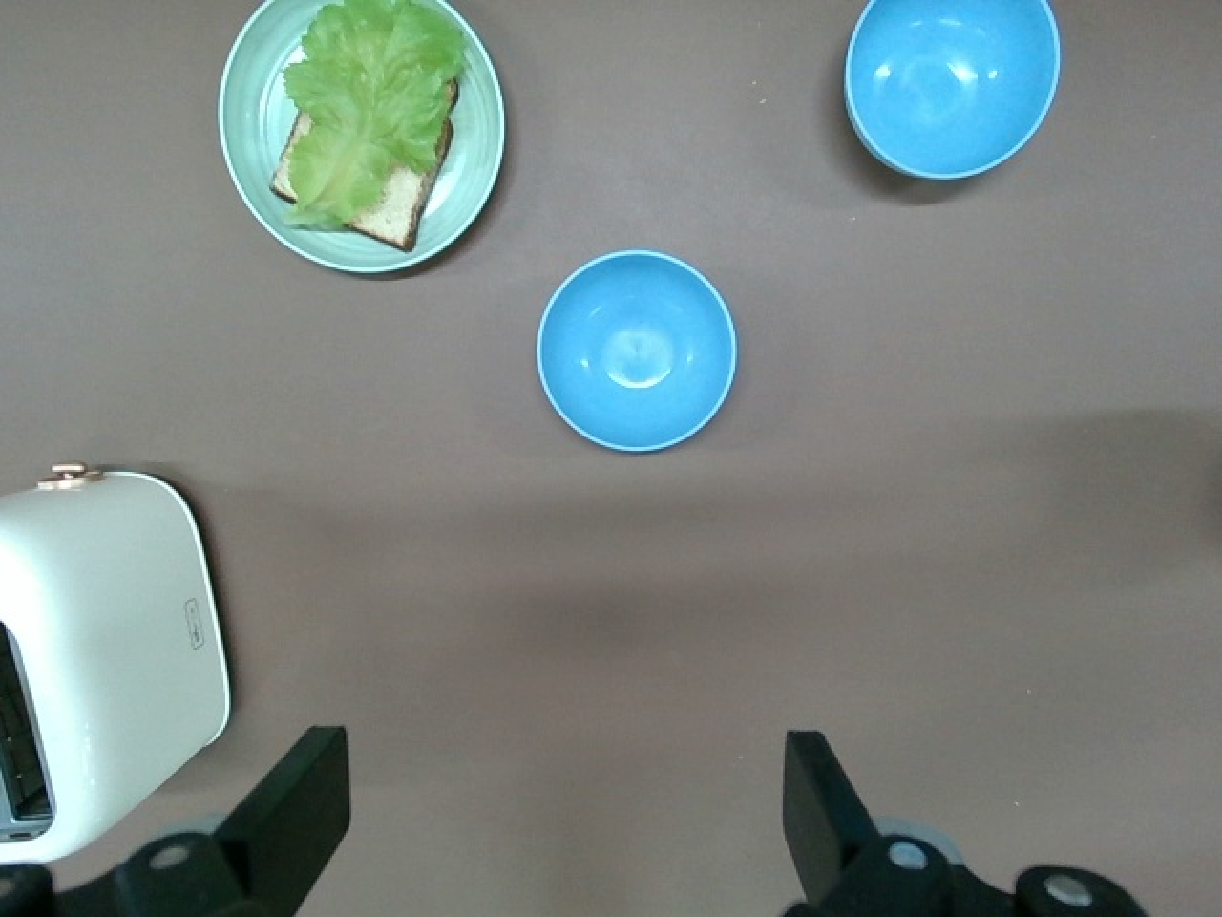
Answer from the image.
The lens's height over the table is 558 millimetres.
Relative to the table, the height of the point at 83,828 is 151 millimetres.
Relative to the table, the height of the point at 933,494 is 0 millimetres.
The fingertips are 406 millimetres off the table.
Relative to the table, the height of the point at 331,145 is 34 millimetres.
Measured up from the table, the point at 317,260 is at 23 millimetres.
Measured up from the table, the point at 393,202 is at 20 millimetres.
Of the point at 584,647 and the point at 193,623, the point at 584,647 is lower.
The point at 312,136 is 35 millimetres above the table.
